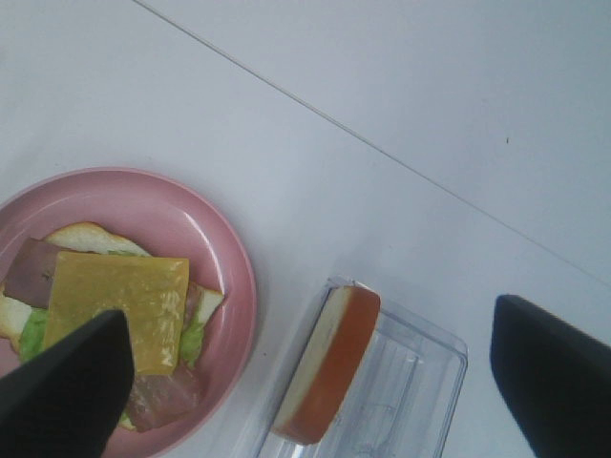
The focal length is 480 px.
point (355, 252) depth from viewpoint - 43.5 centimetres
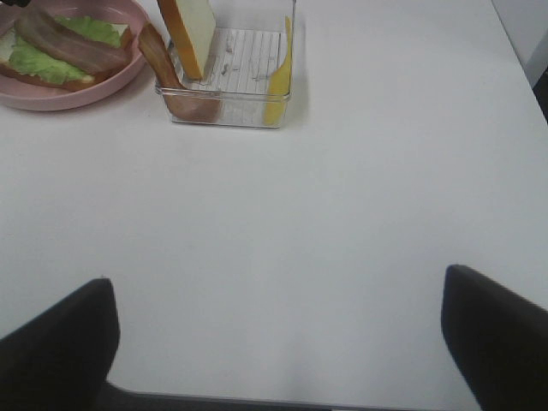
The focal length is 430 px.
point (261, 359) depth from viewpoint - 31.5 centimetres
